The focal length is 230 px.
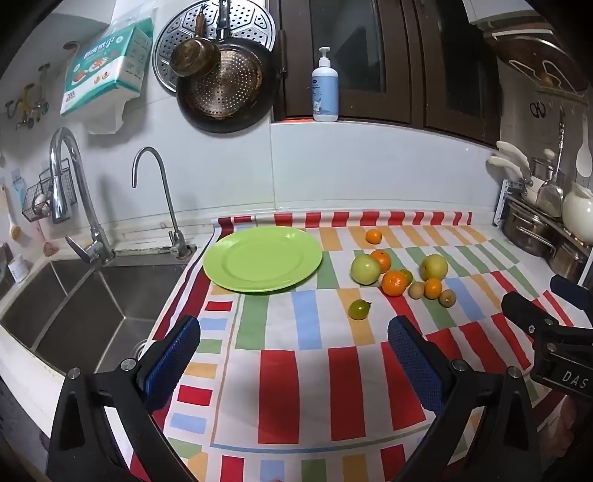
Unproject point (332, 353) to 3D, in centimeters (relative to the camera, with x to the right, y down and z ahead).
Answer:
(4.6, 12.1, 25.0)

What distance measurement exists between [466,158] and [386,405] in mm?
639

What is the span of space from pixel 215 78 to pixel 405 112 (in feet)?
1.560

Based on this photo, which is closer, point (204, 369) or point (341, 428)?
point (341, 428)

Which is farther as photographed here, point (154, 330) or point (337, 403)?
point (154, 330)

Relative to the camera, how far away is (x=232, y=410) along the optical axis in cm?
18.9

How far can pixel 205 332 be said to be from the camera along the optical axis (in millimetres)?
279

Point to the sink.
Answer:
(73,314)

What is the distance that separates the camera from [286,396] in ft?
0.673

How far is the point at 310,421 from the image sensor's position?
0.179 meters

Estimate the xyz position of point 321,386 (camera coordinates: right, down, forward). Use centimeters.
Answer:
(2.9, 14.5, 21.4)

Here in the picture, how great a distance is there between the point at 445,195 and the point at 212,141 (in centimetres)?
62.2

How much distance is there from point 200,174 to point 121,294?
412mm

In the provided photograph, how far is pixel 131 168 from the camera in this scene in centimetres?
45.8

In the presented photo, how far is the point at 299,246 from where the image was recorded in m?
0.452

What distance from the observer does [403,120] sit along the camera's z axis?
48.4cm

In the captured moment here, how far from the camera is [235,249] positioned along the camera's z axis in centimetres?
45.3
